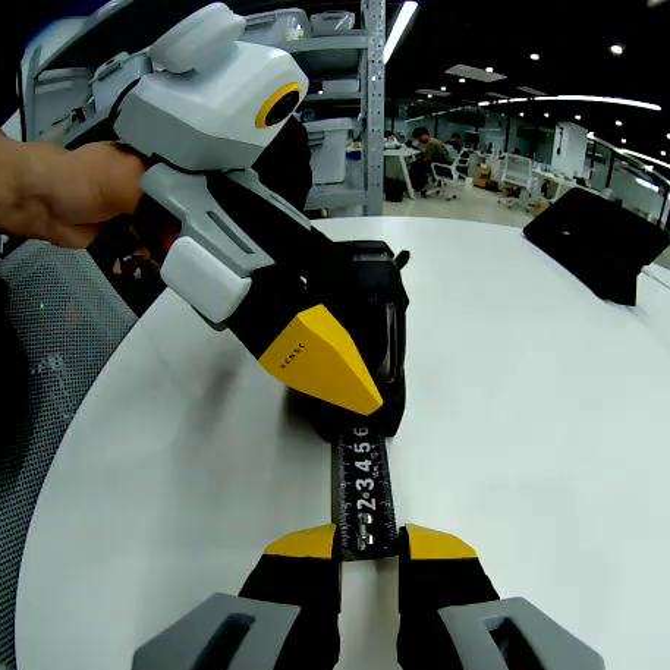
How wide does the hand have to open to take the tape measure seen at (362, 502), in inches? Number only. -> 0.9
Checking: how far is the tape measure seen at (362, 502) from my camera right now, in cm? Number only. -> 11.7
